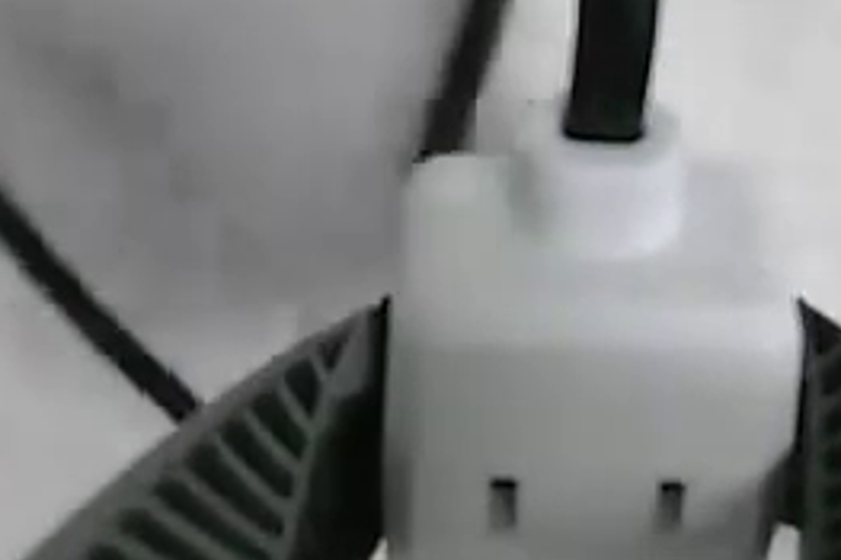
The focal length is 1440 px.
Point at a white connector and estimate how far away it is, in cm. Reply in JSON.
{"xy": [596, 324], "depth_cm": 9.8}
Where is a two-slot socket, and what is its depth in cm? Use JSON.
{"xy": [503, 497], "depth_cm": 10.4}
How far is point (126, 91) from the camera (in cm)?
13.9
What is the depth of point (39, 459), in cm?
17.0
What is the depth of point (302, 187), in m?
0.147
